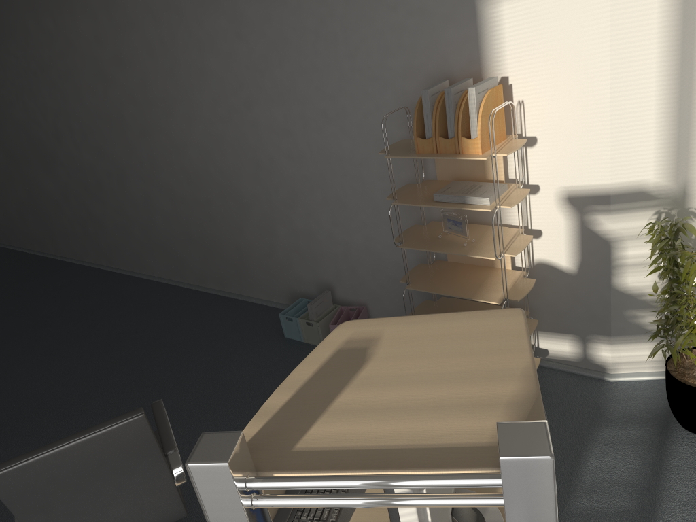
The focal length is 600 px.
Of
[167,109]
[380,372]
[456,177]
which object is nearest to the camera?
[380,372]

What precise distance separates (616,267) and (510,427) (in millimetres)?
2412

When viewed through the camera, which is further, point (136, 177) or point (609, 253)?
point (136, 177)

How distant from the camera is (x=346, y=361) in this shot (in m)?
1.25

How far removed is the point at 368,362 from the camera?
123cm

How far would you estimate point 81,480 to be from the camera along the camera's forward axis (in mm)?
2006

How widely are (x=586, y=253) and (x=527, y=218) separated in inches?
13.4

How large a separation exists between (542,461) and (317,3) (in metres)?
3.08

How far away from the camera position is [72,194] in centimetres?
599

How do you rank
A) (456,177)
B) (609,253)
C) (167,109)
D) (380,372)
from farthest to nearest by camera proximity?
(167,109) > (456,177) > (609,253) > (380,372)

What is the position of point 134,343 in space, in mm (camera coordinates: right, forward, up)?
(-1650, 4652, -637)

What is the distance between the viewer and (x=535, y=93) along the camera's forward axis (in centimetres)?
284

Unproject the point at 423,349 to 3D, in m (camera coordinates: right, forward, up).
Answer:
(0.15, 1.24, -0.18)

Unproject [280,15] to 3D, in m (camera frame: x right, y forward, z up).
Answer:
(-0.39, 3.52, 1.44)

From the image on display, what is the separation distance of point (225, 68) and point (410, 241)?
1.79 meters

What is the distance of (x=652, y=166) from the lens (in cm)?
276

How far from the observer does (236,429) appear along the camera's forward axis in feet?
11.4

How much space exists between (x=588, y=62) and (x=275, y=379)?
8.33 ft

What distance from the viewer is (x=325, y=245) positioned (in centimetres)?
415

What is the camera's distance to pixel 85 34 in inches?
186

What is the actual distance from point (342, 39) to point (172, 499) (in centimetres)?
247

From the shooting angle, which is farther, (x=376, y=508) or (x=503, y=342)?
(x=376, y=508)

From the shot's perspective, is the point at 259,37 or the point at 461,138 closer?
the point at 461,138
